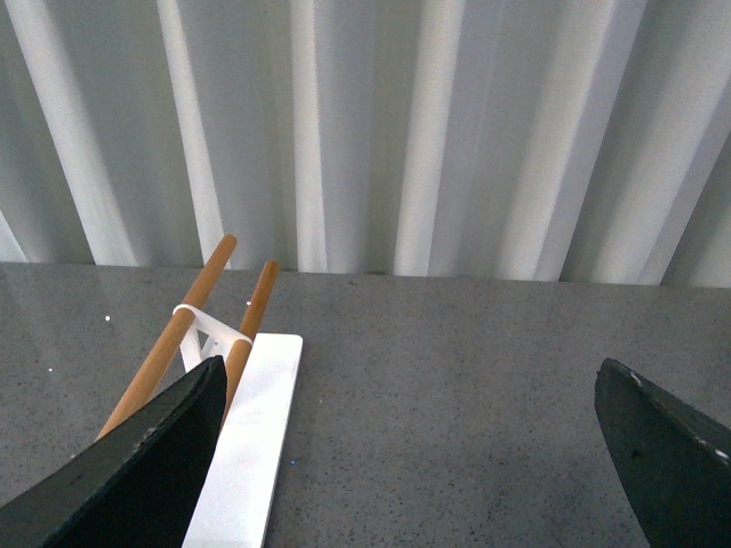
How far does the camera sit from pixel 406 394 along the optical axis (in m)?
0.470

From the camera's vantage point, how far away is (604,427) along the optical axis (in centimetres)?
9.7

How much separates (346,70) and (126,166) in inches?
12.50

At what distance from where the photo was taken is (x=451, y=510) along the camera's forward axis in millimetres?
363

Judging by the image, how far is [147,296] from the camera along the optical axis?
0.602 m

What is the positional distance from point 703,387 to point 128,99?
2.482 feet

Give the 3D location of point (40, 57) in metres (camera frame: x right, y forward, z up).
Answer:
(-0.359, 0.499, 0.248)

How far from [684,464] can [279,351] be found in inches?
18.24

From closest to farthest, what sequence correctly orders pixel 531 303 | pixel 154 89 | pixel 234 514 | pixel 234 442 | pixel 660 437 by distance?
1. pixel 660 437
2. pixel 234 514
3. pixel 234 442
4. pixel 154 89
5. pixel 531 303

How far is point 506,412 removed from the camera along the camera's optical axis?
456 mm

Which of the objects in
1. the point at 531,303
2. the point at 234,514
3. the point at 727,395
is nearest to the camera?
the point at 234,514

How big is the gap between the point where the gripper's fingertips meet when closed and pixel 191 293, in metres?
0.292

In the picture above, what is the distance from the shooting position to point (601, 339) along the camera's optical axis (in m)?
0.567

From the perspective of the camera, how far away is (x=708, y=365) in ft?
1.751

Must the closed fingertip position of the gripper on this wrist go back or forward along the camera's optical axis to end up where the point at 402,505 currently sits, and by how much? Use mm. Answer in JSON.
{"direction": "forward", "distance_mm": 264}

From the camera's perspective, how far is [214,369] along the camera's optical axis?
0.308ft

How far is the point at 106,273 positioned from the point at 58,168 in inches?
6.03

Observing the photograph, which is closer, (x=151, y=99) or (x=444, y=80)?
(x=444, y=80)

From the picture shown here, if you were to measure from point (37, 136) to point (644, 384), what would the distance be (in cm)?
72.6

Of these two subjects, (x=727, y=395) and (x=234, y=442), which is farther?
(x=727, y=395)

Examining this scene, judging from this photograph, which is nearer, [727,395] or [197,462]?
[197,462]

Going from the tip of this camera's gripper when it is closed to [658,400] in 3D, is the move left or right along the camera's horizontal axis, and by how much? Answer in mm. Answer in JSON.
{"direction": "right", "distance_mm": 46}

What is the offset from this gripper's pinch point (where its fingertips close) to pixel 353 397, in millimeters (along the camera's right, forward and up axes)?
(-21, 361, -96)

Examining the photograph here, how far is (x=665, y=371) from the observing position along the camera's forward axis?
523 mm

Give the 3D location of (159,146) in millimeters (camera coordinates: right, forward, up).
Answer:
(-275, 605, 181)

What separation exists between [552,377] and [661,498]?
0.456 metres

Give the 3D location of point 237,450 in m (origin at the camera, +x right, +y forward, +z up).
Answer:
(-0.112, 0.397, -0.147)
